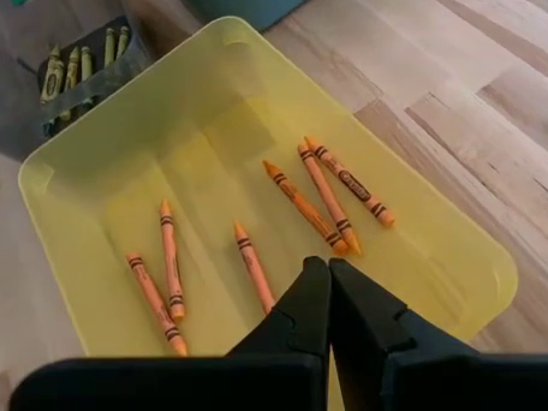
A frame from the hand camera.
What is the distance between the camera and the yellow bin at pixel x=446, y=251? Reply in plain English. About 9 inches.
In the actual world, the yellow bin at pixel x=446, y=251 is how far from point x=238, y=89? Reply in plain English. 8 inches
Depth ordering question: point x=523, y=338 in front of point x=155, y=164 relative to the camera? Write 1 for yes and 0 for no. 1
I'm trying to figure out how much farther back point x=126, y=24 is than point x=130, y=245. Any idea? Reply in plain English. 4 inches, approximately.
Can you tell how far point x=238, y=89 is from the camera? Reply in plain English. Close to 12 inches.
